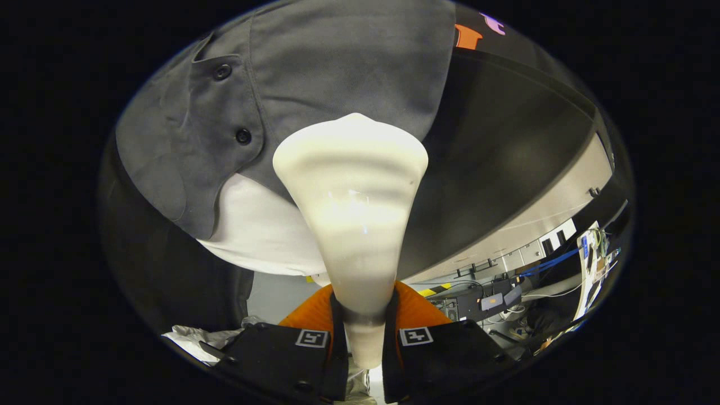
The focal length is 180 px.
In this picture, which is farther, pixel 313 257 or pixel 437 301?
pixel 437 301

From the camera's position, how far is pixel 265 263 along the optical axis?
0.883ft

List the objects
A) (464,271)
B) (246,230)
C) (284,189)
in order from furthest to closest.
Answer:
(464,271) → (246,230) → (284,189)

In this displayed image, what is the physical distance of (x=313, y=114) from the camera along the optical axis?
0.377 ft

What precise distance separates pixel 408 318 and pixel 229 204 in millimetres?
211

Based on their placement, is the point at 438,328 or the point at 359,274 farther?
the point at 359,274

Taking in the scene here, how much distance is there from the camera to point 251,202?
0.567 ft

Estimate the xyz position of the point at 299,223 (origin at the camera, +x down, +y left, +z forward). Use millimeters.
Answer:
(19, 79, 212)

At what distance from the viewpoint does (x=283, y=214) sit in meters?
0.195

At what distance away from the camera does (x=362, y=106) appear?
0.116 m

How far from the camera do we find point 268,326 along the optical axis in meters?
0.062

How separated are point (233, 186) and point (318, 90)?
13.2 cm

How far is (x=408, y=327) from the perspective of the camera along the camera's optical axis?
0.075 meters

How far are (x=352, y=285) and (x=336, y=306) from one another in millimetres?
20

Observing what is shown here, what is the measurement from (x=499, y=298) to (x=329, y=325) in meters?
1.171

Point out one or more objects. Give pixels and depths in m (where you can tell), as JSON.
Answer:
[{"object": "hanging grey buttoned shirt", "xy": [315, 73]}, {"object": "cream plastic garment steamer", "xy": [354, 224], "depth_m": 0.110}]

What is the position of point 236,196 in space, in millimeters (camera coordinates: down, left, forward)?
(-17, 137, 162)

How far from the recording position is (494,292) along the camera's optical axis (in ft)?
2.566
